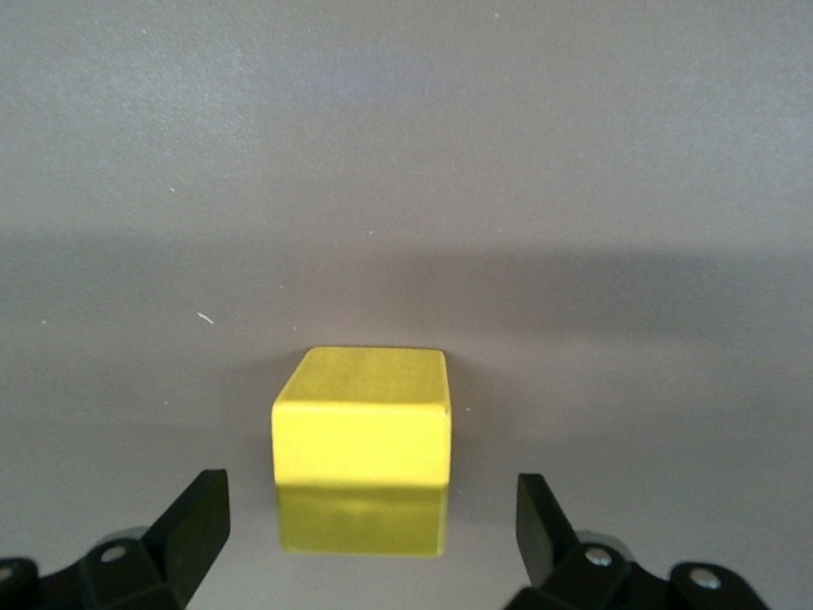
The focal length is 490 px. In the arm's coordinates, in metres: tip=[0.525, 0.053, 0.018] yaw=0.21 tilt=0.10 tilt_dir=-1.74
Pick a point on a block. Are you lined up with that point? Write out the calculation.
Block: pixel (362, 433)
Going straight down, the gripper lands at: (377, 486)
Gap right in the picture ≈ 0.000 m
Gap up in the picture ≈ 0.033 m
Picture right, in the arm's axes = (cos(yaw), sin(yaw)) = (cos(0.21), sin(0.21)) = (0.978, 0.208)
Picture up, in the arm's axes = (-sin(yaw), cos(yaw)) = (-0.208, 0.978)
Move = gap right × picture right + gap up × picture up = 0.000 × (0.978, 0.208) + 0.033 × (-0.208, 0.978) = (-0.007, 0.032) m
Goal = tip + move = (0.525, 0.053) + (-0.007, 0.032) = (0.518, 0.085) m
Distance to move = √((-0.007)² + 0.032²) = 0.033 m
Lined up (within 0.02 m)? 0.033 ≥ 0.02, so no
